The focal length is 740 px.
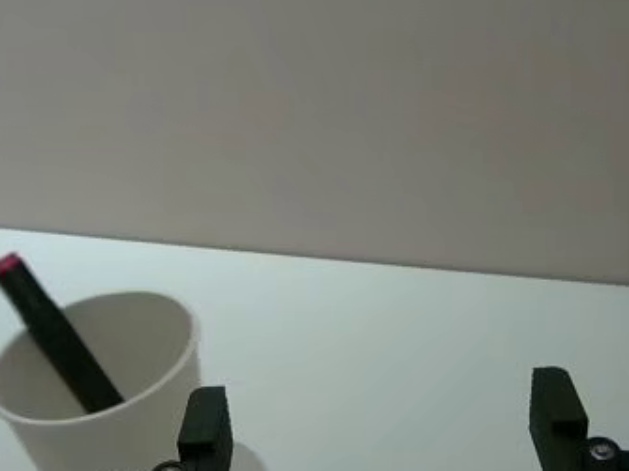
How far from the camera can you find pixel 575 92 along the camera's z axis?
17.16 inches

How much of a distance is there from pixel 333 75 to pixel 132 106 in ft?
0.520

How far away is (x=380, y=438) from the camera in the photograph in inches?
16.27

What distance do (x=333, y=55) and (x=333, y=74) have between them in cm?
1.3

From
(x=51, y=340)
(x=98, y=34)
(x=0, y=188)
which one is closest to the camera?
(x=51, y=340)

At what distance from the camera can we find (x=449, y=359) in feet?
1.490

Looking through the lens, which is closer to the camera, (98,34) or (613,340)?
(613,340)

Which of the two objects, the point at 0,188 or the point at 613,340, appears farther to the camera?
the point at 0,188

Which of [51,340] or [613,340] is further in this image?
[613,340]

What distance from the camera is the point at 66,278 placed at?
57.7cm

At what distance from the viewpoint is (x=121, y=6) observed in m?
0.501

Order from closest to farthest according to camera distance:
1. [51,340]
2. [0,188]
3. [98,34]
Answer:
[51,340] → [98,34] → [0,188]

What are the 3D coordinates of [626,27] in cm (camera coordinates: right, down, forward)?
(17.9, -11.9, 40.5)

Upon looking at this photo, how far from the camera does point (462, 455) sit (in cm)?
39.6

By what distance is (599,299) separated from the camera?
18.88 inches

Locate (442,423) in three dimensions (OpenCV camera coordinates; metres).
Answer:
(0.072, 0.104, 0.416)

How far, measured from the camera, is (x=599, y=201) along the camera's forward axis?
1.544ft

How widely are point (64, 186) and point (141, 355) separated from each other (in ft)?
0.978

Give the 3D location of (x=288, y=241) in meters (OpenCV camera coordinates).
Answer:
(-0.019, 0.004, 0.568)

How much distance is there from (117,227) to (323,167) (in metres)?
0.195

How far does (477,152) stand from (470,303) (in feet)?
0.330

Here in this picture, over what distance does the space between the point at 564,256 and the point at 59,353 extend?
0.334 m

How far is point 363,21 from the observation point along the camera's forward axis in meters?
0.453
